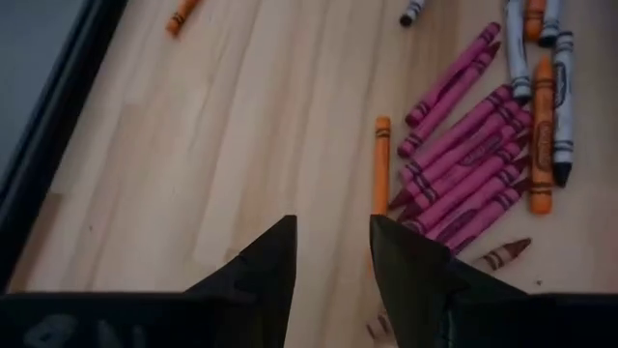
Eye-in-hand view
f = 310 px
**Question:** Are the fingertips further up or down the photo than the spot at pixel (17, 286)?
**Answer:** Up

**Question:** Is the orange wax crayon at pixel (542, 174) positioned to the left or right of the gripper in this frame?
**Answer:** Right

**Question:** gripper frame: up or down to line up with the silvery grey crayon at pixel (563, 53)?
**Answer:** Up

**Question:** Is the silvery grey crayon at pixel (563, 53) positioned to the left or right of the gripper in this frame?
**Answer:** Right

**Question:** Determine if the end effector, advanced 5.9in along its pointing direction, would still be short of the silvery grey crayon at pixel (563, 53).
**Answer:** No

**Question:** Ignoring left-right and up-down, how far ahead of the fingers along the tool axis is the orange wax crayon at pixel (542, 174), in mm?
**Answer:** About 53mm

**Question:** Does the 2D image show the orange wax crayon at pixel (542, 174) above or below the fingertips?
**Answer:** Above

